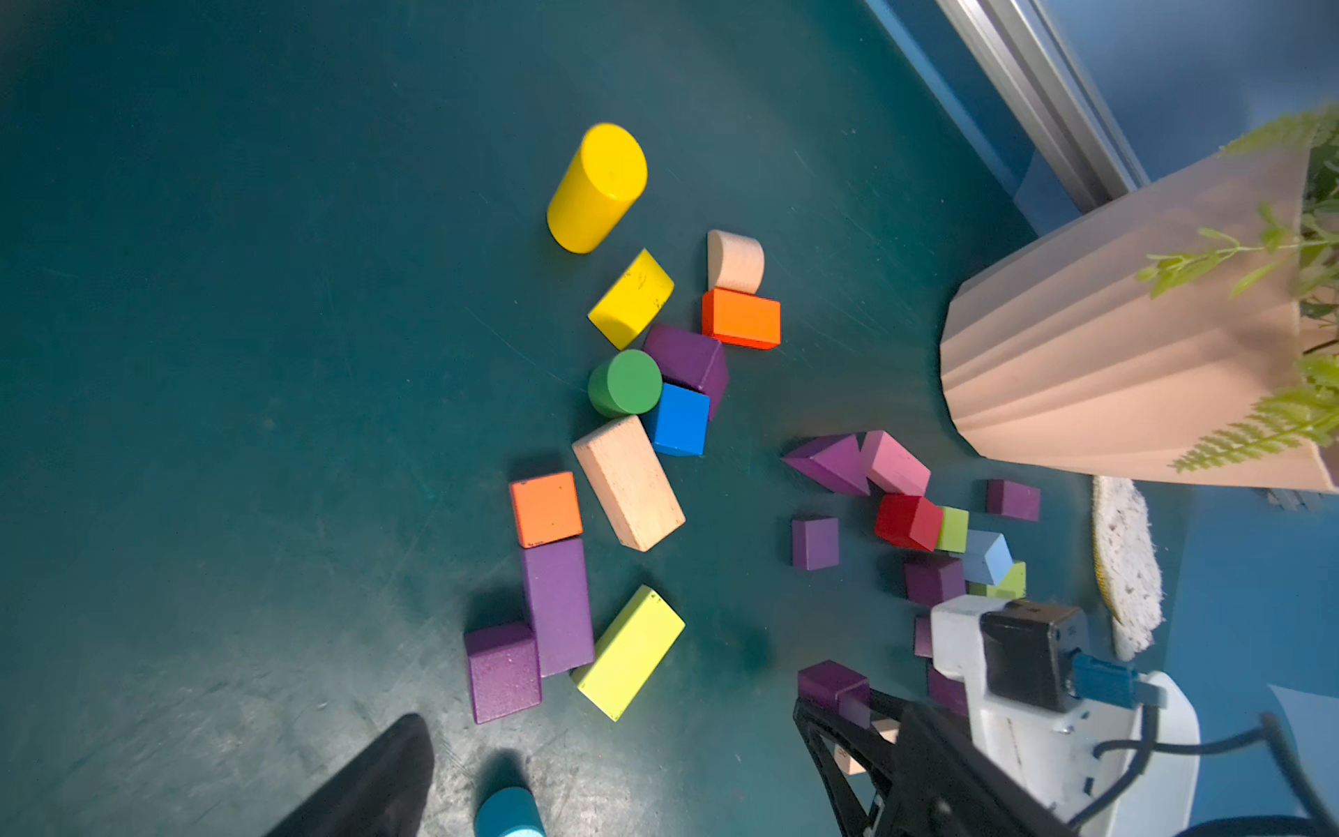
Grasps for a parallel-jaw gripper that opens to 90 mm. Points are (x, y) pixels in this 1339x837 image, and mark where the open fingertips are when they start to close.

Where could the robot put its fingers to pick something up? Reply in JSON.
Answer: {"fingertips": [[788, 499], [829, 576]]}

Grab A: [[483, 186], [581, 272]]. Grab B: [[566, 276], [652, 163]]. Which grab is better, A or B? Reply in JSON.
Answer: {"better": "B", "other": "misses"}

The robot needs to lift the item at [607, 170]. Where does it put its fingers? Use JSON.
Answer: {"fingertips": [[546, 155], [635, 239]]}

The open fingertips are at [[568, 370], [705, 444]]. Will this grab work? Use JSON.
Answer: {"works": true}

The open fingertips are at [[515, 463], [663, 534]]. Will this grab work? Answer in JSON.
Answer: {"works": false, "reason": "slips"}

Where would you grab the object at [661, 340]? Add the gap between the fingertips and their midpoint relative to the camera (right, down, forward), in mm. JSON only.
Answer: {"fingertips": [[570, 368], [695, 466]], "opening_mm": 88, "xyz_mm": [-13, -17, 256]}

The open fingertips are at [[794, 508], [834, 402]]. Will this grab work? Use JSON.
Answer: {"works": true}

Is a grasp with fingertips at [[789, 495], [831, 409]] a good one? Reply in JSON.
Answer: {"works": true}

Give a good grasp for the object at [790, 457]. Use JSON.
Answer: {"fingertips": [[809, 493], [831, 422]]}

